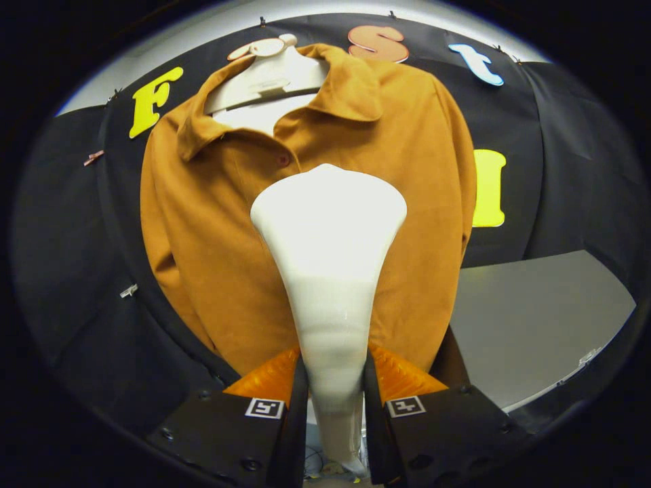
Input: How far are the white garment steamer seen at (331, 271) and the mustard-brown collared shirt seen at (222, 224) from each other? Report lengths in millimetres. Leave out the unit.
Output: 160
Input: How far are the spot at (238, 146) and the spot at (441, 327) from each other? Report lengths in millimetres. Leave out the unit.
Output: 323
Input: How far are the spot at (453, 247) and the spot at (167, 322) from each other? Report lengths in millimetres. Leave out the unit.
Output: 1014
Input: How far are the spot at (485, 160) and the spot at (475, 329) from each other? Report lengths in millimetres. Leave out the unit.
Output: 648
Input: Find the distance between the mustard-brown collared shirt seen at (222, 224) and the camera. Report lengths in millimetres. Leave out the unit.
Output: 213
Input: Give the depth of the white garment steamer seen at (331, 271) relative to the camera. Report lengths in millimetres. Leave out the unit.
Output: 103
